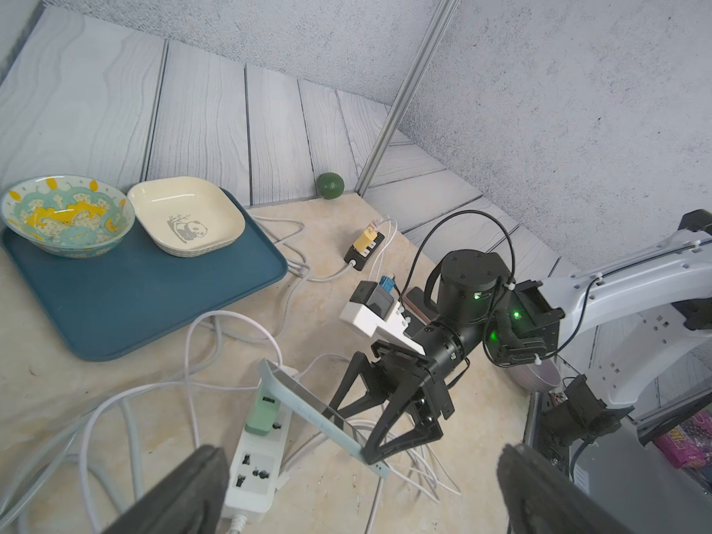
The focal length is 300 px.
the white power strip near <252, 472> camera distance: 286 mm.
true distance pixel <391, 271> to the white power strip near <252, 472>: 496 mm.
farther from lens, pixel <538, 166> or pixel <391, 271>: Pixel <538, 166>.
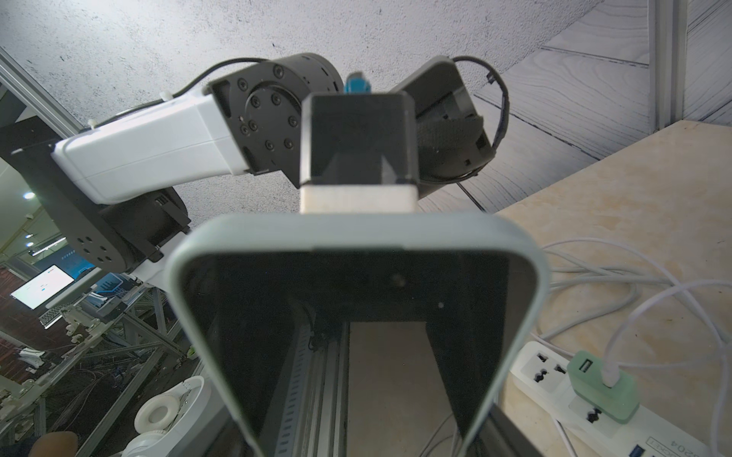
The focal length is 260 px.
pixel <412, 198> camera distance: 68 mm.
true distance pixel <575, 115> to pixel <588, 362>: 483 mm.
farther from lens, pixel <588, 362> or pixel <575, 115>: Pixel <575, 115>.
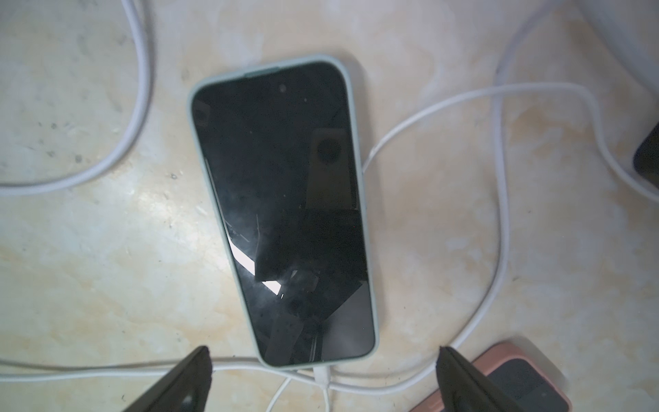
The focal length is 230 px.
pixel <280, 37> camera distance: 104 mm.
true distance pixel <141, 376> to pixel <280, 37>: 211 mm.
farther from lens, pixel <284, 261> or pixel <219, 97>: Pixel <284, 261>.
